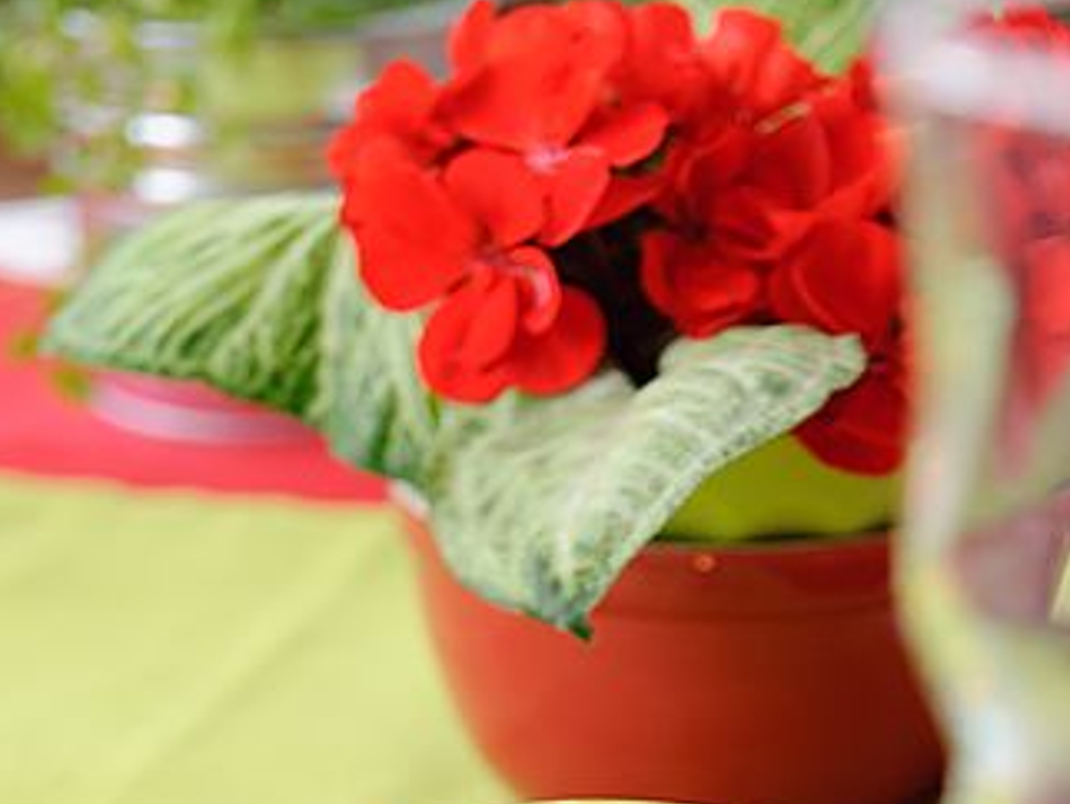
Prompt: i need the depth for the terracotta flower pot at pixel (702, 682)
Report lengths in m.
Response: approx. 0.807 meters

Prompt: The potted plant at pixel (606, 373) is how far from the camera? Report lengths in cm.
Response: approx. 78.1 centimeters

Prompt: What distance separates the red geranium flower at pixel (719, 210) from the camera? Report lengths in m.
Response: approx. 0.769 meters

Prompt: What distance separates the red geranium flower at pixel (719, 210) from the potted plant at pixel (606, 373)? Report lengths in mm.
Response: approx. 35 millimeters

